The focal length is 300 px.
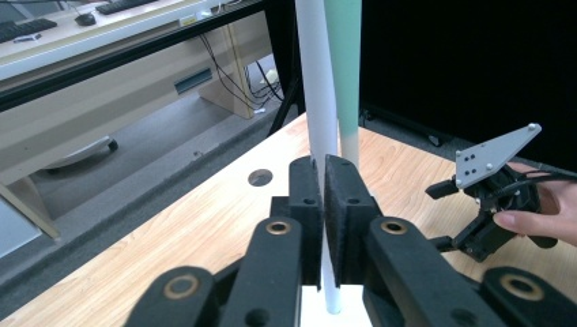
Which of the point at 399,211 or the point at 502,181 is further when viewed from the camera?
the point at 399,211

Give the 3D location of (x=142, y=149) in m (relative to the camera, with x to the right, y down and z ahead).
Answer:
(-0.874, -0.087, 1.757)

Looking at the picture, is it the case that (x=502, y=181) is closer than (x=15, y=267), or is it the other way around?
(x=502, y=181)

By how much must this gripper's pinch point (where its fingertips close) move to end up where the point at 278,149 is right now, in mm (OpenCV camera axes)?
(-32, -39, 528)

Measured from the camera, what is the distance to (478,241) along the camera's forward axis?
32.5 cm

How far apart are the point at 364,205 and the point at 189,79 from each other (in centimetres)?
157.5

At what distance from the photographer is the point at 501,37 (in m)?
1.042

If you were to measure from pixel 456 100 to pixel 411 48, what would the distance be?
0.993 feet

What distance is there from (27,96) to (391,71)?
4.598ft

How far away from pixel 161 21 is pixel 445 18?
3.783ft

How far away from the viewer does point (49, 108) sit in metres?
1.129

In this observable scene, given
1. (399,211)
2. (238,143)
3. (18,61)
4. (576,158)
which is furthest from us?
(238,143)

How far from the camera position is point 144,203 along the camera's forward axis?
1413mm

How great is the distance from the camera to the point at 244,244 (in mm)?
471

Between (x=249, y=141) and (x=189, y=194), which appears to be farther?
(x=249, y=141)

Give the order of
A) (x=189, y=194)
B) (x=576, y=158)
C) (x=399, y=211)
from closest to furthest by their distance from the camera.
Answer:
(x=399, y=211) → (x=189, y=194) → (x=576, y=158)

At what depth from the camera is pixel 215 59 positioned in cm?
154.8

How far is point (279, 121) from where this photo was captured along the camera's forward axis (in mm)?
1523

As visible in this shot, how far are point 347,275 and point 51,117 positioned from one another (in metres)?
1.437

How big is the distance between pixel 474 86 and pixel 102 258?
4.519 feet

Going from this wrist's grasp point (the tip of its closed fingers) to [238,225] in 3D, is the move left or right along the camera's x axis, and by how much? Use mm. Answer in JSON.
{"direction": "left", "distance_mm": 94}

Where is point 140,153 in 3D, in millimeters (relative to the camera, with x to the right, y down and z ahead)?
(-867, -62, 1727)

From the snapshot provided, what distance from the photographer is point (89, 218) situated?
4.535ft

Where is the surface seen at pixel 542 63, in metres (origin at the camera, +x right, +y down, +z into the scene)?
(0.871, -0.345, 1.006)

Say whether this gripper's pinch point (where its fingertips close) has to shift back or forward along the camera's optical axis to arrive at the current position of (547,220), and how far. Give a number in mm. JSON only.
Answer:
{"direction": "forward", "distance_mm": 174}

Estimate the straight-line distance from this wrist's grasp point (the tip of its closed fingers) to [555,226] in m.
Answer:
0.307

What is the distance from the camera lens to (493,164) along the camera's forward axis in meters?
0.297
